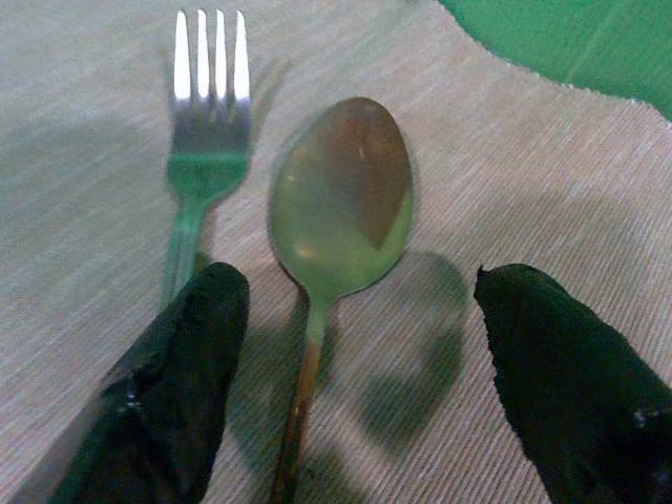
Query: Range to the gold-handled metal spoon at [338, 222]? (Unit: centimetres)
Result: 11.3
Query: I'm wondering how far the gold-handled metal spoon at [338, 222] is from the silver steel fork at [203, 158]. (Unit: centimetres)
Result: 4.7
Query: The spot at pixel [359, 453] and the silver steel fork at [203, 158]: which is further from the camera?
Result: silver steel fork at [203, 158]
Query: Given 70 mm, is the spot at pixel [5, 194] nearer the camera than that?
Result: no
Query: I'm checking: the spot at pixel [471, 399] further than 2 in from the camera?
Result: yes
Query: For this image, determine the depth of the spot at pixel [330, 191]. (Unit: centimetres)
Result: 11.6
